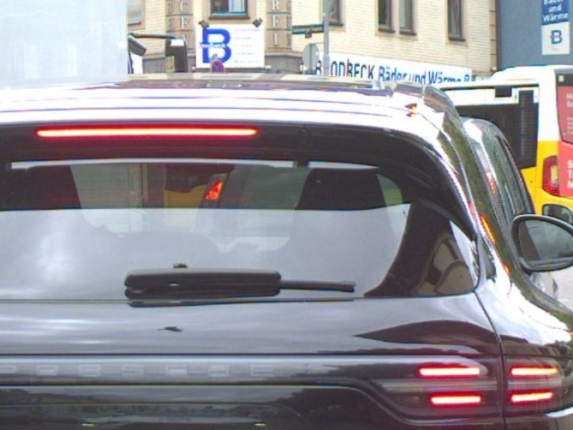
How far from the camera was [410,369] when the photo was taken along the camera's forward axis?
5593mm

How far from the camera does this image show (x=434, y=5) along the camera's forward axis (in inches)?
2947

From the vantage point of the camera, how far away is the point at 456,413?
18.5ft

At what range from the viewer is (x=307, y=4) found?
69.0 m

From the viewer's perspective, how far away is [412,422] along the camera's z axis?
5578 millimetres
